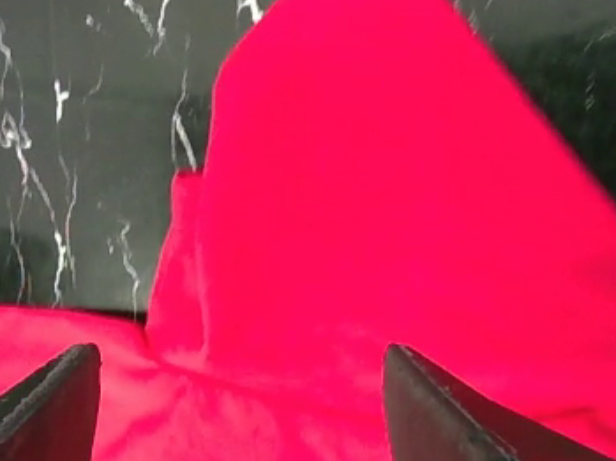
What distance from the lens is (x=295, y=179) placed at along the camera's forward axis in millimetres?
239

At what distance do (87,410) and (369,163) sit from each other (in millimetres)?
129

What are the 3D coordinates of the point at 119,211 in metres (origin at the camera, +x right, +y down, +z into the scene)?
(-0.078, -0.008, 0.281)

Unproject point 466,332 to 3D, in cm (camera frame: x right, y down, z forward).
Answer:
(4.9, 3.2, 21.7)

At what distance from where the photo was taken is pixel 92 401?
5.46 inches

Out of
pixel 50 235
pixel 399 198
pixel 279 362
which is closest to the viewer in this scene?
pixel 399 198

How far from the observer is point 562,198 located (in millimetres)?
204

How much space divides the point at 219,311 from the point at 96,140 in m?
0.094

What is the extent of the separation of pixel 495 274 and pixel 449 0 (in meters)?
0.083

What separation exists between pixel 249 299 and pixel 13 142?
143 millimetres

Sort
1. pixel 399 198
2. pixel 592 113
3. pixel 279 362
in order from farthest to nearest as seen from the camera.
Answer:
pixel 279 362, pixel 399 198, pixel 592 113

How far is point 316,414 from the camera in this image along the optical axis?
244 mm

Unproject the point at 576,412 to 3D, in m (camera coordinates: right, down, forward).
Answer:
(0.077, 0.052, 0.202)

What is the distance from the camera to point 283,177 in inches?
9.49

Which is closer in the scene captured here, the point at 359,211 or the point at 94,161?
the point at 359,211

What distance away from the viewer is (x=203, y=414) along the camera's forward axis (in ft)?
0.876

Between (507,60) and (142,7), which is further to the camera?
(142,7)

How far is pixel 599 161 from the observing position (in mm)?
200

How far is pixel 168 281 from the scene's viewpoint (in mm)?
267

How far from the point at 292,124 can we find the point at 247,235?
0.137ft

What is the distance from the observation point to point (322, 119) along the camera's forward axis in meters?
0.235

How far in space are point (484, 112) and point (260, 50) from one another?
8.1 cm

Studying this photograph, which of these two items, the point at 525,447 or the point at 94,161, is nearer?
the point at 525,447
